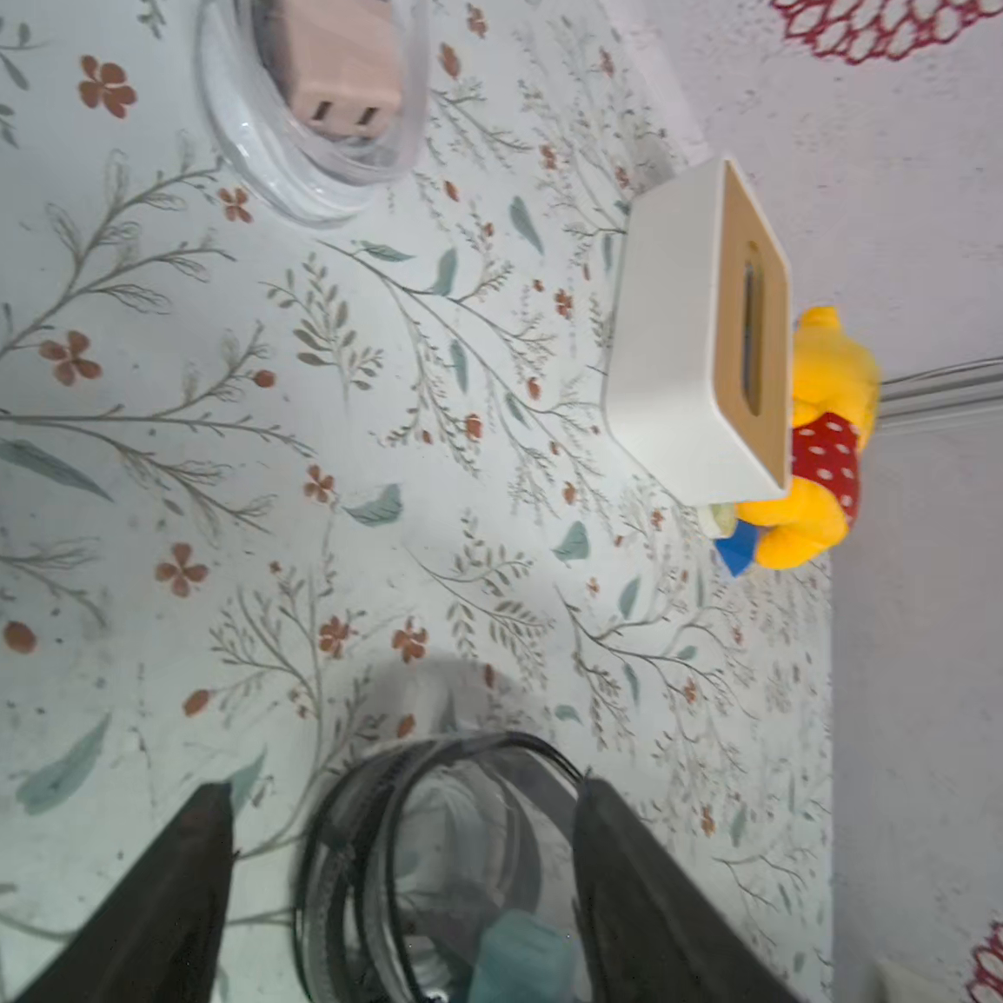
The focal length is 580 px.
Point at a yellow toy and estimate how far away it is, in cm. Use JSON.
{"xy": [808, 518], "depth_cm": 43.1}
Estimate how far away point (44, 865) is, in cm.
13.5
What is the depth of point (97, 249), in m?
0.159
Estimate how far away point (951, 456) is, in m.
0.630
